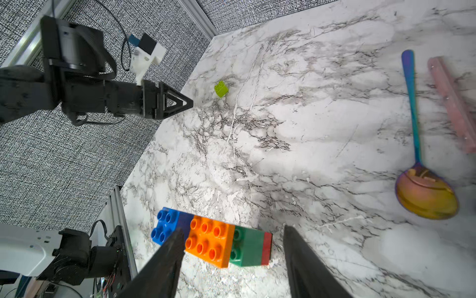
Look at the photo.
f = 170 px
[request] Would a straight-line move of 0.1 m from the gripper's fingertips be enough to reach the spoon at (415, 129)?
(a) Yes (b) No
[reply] (b) No
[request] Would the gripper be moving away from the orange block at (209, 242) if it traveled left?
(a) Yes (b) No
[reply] (b) No
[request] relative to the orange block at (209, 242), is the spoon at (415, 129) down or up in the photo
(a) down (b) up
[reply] (b) up
